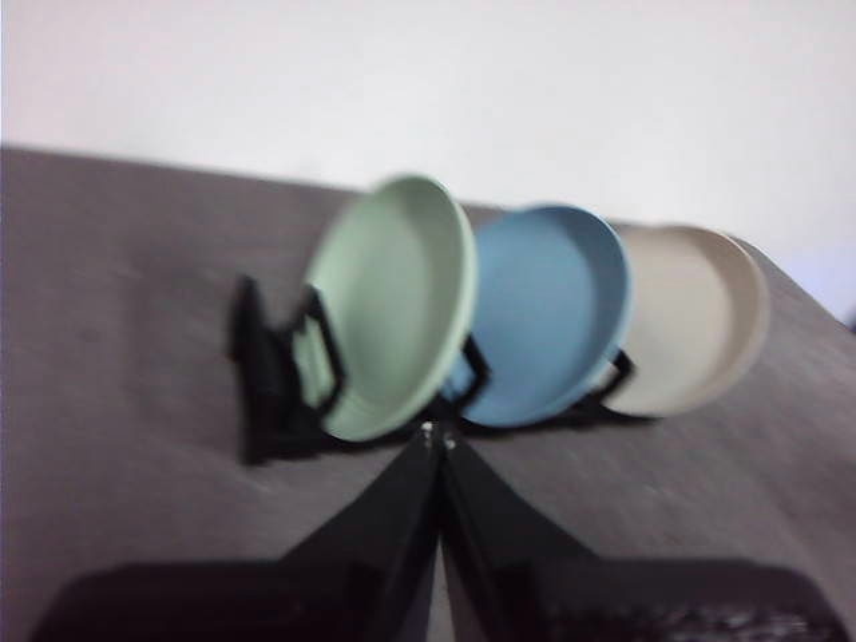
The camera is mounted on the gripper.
**Question:** Must the jaws be moved left so they line up with the green plate at <395, 306>? Write 1 for yes and 0 for no.
**Answer:** 1

**Question:** Ignoring left-right and up-down, how far ahead of the fingers along the gripper's pointing direction is the green plate at <395, 306>? Use centimeters.
**Answer:** 31.5

